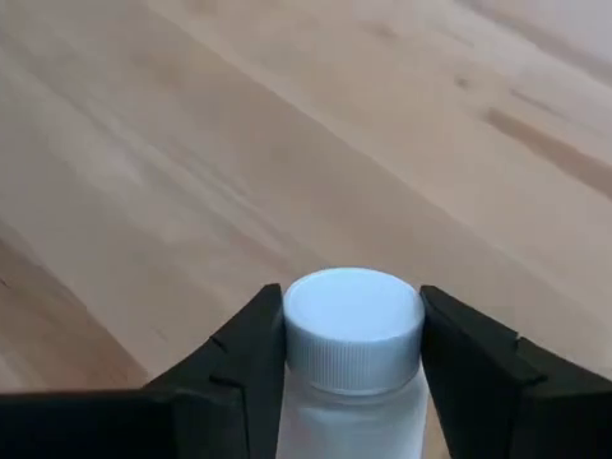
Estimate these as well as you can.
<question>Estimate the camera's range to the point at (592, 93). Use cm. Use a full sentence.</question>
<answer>The point at (592, 93) lies at roughly 17.3 cm from the camera.</answer>
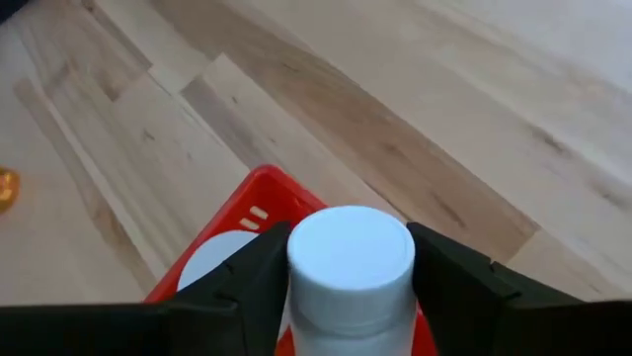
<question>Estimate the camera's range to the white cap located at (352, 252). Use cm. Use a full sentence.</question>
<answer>The white cap located at (352, 252) lies at roughly 8.5 cm from the camera.</answer>
